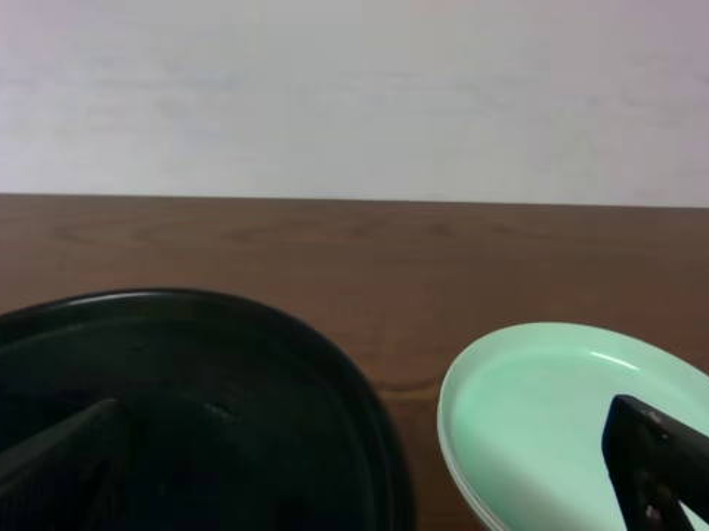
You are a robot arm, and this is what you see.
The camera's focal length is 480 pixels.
Query: How far is it from the fingertips to the plate located at [533, 381] (mm)? Tell me briefly.
Result: Distance is 265 mm.
